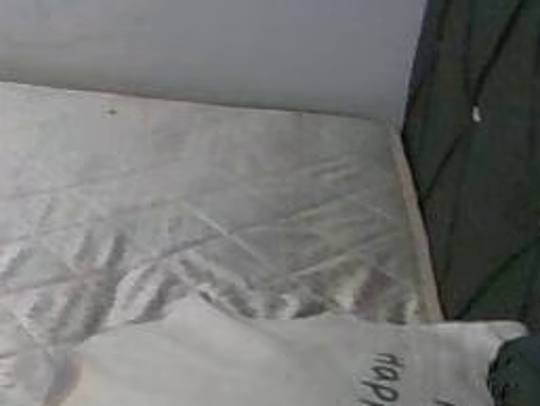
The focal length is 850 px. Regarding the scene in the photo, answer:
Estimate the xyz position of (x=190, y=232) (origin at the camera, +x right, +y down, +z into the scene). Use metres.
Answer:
(-0.089, 0.034, 0.947)

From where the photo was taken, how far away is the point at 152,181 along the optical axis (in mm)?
1046

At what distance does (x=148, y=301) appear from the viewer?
2.669 ft

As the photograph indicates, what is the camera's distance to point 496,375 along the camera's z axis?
0.109 metres

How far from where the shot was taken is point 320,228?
98.9 centimetres

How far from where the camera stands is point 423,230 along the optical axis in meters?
1.002

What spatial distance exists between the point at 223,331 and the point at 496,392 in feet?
1.417

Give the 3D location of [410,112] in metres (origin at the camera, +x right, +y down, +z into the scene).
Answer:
(0.185, -0.118, 1.233)

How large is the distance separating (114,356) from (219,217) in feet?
1.520

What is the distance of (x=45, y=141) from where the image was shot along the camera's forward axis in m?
1.127

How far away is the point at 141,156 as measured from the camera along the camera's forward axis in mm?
1114

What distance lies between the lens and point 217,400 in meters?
0.450

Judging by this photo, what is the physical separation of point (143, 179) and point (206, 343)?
55.5 cm

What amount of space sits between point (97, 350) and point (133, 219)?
0.415 m

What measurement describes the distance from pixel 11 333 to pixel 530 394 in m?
0.696

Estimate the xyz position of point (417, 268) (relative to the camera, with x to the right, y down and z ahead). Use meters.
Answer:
(0.150, 0.071, 0.930)

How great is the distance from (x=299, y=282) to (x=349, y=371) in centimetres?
39.1

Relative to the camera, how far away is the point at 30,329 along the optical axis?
748mm
